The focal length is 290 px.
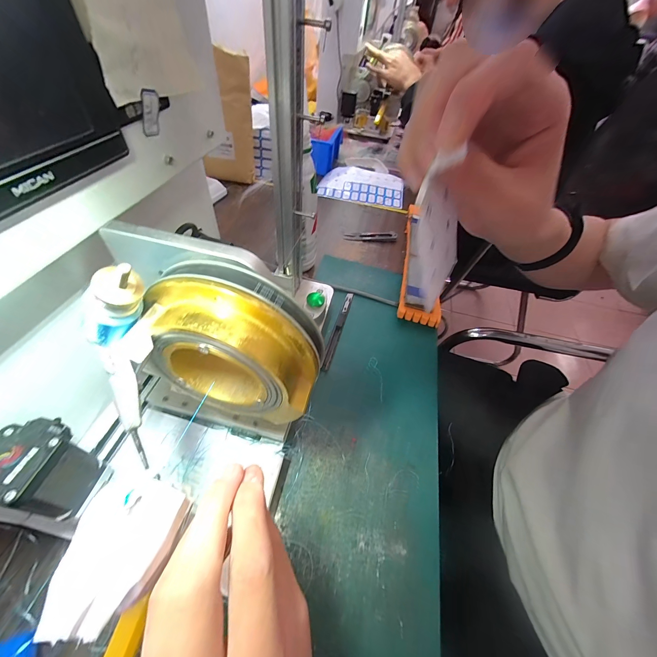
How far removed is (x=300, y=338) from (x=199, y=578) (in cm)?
11.4

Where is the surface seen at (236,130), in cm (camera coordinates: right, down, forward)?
(-18.5, -40.1, 59.1)

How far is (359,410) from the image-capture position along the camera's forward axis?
1.098 feet

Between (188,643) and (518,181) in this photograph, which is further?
(518,181)

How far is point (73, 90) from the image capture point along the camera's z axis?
0.515ft

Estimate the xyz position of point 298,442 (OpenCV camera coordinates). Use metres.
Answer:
(-0.031, 0.121, 0.309)

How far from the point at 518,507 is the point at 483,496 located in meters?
0.076

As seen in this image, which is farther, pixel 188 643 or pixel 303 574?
pixel 303 574

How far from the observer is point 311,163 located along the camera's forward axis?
0.378 metres

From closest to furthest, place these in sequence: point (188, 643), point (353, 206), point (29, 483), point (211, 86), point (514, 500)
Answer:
point (188, 643) < point (29, 483) < point (211, 86) < point (514, 500) < point (353, 206)

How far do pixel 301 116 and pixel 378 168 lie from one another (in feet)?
1.729

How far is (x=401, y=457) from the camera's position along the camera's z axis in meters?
0.306

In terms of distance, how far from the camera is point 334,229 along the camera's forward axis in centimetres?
58.1

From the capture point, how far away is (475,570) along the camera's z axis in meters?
0.341

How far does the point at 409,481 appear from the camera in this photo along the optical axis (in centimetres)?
29.3

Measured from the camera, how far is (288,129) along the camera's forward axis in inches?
10.40

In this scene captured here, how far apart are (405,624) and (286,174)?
408mm

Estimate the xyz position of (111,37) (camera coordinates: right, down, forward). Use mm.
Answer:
(-123, -165, 166)

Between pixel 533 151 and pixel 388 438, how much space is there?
0.271m

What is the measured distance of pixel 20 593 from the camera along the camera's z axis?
221 mm

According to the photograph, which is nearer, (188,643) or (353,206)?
(188,643)

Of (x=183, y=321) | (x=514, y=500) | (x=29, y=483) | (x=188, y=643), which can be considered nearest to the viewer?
(x=188, y=643)
